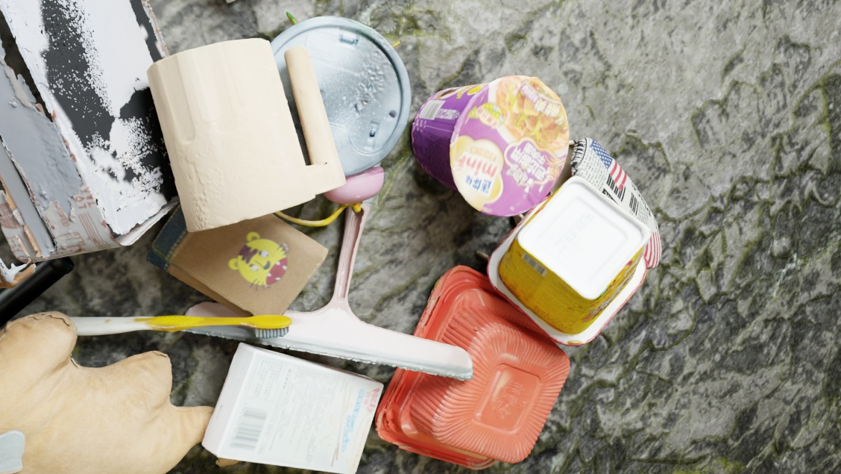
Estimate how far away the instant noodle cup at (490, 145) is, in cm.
57.7
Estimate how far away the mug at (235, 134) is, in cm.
44.6
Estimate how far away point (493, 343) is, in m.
0.611
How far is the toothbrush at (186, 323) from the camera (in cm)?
51.5
